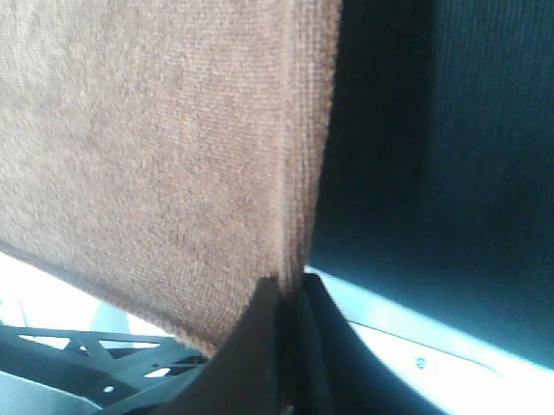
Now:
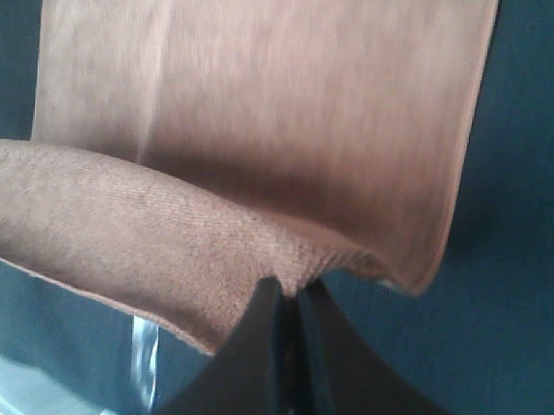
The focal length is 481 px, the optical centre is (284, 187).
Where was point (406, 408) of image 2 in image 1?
on the gripper
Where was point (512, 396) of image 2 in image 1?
out of view
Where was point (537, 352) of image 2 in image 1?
out of view
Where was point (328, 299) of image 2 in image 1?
on the gripper
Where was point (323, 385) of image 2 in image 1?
on the gripper
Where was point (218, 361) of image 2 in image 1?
on the gripper
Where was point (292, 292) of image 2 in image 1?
on the gripper
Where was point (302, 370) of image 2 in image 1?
on the gripper
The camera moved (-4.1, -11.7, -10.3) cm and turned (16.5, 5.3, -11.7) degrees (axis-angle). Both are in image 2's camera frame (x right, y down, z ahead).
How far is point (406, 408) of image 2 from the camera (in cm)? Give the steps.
Match in image 1: it moves with the camera, so can't triangulate
Estimated depth ≈ 6.6 cm
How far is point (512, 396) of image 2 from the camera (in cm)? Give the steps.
Match in image 1: out of view, so can't triangulate
Estimated depth ≈ 21.4 cm
